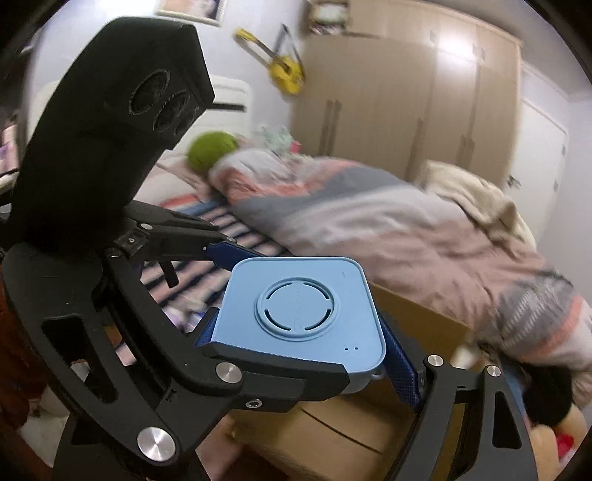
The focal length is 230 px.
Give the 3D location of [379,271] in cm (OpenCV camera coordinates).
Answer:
(16.8, 3.9, 43.3)

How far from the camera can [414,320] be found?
0.203 meters

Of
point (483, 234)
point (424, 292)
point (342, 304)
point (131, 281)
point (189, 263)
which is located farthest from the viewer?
point (483, 234)

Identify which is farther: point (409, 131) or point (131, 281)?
point (409, 131)

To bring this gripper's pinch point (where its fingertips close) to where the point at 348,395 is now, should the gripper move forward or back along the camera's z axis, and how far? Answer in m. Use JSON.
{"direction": "forward", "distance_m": 0.140}

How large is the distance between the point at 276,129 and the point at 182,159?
1.281 metres

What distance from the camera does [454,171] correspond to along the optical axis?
0.637m

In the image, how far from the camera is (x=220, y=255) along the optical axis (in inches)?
5.41

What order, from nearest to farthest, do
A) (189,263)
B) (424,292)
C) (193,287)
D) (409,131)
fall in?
1. (424,292)
2. (193,287)
3. (189,263)
4. (409,131)

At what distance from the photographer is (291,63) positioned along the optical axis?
154.7cm

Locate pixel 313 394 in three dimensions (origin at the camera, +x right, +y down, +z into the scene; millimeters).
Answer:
(7, 51, 70)

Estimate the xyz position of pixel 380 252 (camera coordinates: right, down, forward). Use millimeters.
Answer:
(175, 2, 443)

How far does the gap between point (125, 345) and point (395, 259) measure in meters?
0.532

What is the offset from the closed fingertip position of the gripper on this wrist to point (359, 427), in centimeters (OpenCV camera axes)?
(8.5, 19.7, 9.9)

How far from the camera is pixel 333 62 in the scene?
62.85 inches

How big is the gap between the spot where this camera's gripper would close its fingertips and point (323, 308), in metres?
0.029

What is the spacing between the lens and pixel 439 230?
0.517m

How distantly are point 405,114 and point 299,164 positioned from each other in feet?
4.452

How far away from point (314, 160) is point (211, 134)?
462 mm

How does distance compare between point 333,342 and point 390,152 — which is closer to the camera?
point 333,342

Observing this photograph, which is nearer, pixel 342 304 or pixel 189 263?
pixel 342 304

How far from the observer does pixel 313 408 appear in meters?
0.254

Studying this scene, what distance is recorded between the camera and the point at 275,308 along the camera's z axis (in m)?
0.108

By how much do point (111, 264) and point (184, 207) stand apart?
0.775m

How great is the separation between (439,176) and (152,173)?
3.593ft

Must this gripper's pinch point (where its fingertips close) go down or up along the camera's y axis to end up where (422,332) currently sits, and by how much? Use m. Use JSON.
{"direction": "down", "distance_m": 0.046}

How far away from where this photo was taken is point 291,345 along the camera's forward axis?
3.57 inches
